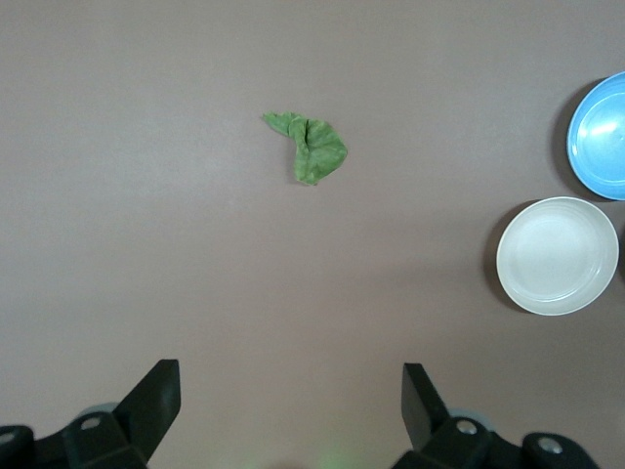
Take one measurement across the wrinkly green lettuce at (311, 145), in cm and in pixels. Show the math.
Physical size: about 10.9 cm
Edges: (294, 113), (327, 174)
Apparent size = sqrt((327 - 294)^2 + (174 - 113)^2) = 69 px
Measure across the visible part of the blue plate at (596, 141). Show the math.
Physical size: about 16.3 cm
Edges: (596, 86), (596, 192)
Apparent size = 192 - 86 = 106 px
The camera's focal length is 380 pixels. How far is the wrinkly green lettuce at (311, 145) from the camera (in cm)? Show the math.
Depth = focal length * physical size / apparent size = 380 * 10.9 / 69 = 60.0 cm
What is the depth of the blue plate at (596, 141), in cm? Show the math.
Depth = focal length * physical size / apparent size = 380 * 16.3 / 106 = 58.4 cm
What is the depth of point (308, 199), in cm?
63.0
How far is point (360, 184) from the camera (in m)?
0.626
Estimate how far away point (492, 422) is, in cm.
68.5
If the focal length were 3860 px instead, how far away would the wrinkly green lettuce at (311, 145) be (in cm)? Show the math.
Depth = focal length * physical size / apparent size = 3860 * 10.9 / 69 = 609.8 cm
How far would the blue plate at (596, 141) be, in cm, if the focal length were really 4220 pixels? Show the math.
Depth = focal length * physical size / apparent size = 4220 * 16.3 / 106 = 648.9 cm
